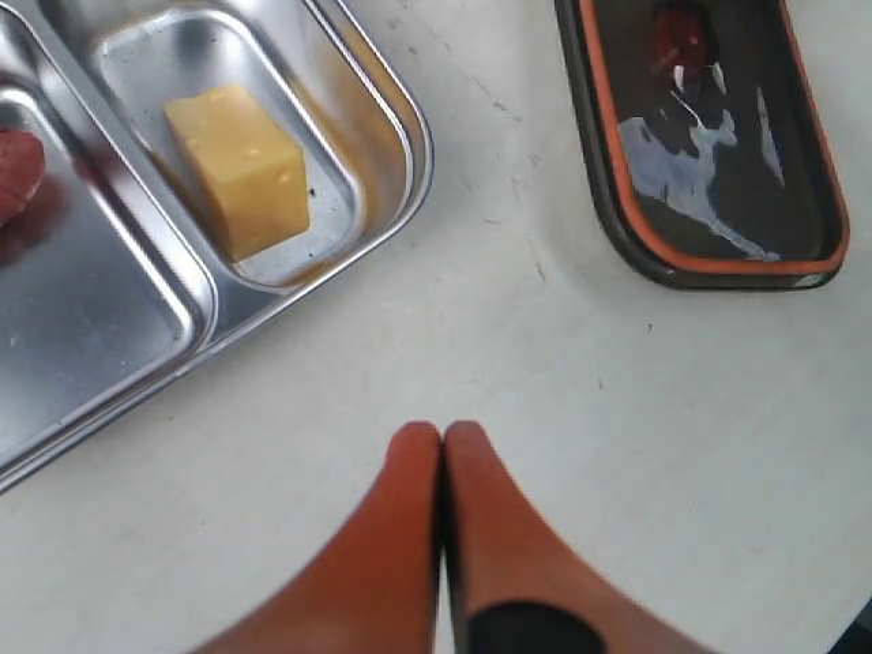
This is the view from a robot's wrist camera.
Operator: With respect to the red sausage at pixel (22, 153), is the yellow cheese on the right or the left as seen in the photo?
Robot: right
Operator: Is the yellow cheese wider than 1.5 cm in width?
Robot: yes
